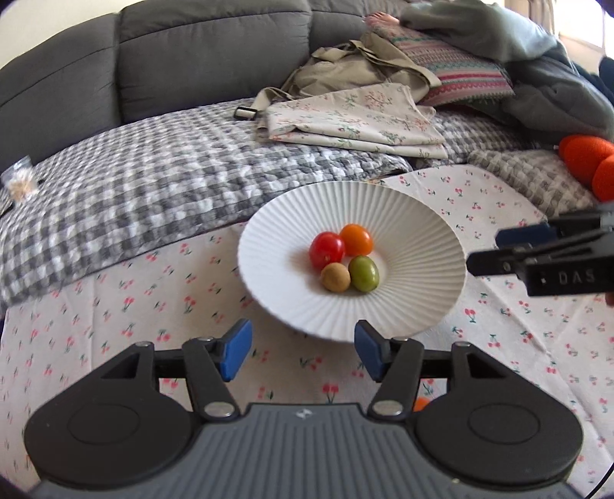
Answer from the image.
<question>dist the round red tomato at (327, 248) to the orange tomato at (359, 243)? Round it. Say it as you would aloud.</question>
<answer>four centimetres</answer>
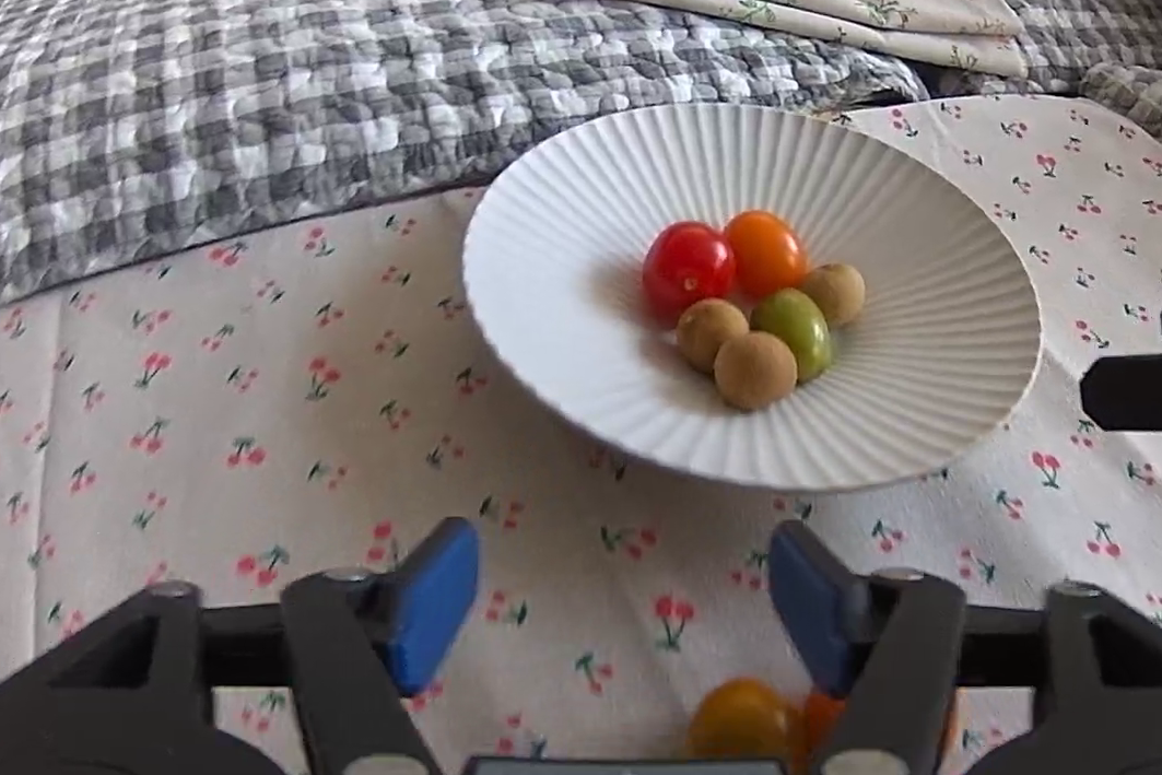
<question>dist the white ribbed plate at (941, 352) to the red tomato at (687, 268)? Round it. Say it as you would aloud.</question>
<answer>ten centimetres</answer>
